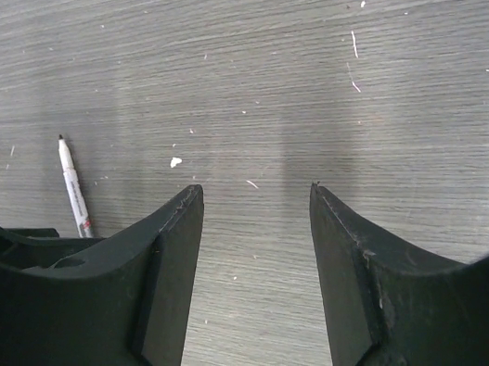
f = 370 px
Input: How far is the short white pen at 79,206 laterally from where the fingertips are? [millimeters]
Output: Best guess: 153 mm left.
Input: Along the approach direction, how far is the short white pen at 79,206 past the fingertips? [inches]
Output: 3.1 in ahead.
